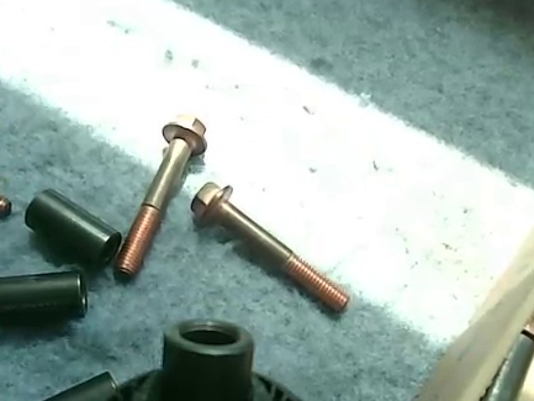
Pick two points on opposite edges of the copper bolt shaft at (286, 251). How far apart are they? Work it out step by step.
True size ≈ 6.7 cm
Endpoints: (198, 194), (338, 286)
Apparent size = √((338 − 198)² + (286 − 194)²) = 168 px
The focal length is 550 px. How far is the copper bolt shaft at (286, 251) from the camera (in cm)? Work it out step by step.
Depth = focal length × true size / apparent size = 550 × 6.7 / 168 = 21.9 cm
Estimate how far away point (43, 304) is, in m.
0.200
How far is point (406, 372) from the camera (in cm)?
21.9
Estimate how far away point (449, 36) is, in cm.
29.7
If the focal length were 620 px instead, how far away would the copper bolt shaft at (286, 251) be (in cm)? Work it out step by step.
Depth = focal length × true size / apparent size = 620 × 6.7 / 168 = 24.7 cm
